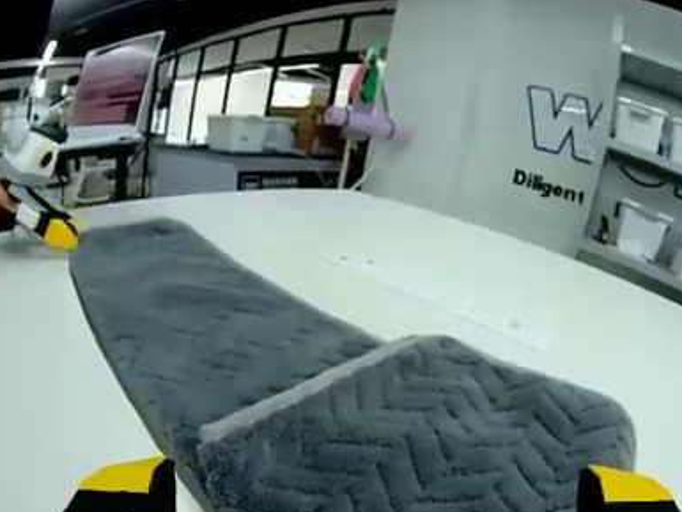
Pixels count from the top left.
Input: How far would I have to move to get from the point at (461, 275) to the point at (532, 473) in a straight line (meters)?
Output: 0.41 meters
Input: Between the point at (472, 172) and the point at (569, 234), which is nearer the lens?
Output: the point at (569, 234)
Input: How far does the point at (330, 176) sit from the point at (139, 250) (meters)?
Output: 2.53 meters
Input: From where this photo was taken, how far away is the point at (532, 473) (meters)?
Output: 0.12 meters
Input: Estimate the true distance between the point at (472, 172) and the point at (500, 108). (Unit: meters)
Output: 0.53 meters
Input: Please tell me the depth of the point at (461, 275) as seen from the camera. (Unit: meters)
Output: 0.52 meters
